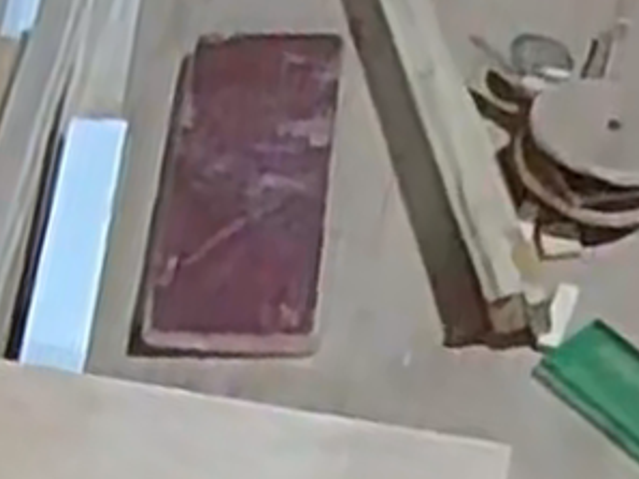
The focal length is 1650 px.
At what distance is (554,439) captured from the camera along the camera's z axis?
812mm

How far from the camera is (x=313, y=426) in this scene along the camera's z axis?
31.88 inches

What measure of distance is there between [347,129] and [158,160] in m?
0.108

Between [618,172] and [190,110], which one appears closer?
[618,172]

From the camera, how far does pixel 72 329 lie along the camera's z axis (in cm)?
86.4

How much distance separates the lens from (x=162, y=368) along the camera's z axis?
2.816 ft

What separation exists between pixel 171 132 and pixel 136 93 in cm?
4.4

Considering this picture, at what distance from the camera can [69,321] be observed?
0.868 metres

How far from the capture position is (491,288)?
2.746 feet

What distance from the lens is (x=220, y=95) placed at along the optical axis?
3.153 feet

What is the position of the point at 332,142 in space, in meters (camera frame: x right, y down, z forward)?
(0.008, -0.055, 0.930)

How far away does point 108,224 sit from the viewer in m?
0.909

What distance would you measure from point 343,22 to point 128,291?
0.228 meters

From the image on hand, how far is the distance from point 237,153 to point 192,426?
0.188 metres

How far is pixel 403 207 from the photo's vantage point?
90.9 cm

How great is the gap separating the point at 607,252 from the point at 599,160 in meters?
0.056

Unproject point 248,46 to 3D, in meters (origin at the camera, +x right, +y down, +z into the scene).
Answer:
(-0.042, -0.115, 0.983)

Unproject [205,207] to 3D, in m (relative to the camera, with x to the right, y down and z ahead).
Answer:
(-0.062, -0.018, 0.909)

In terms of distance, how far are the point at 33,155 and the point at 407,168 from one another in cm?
21.2
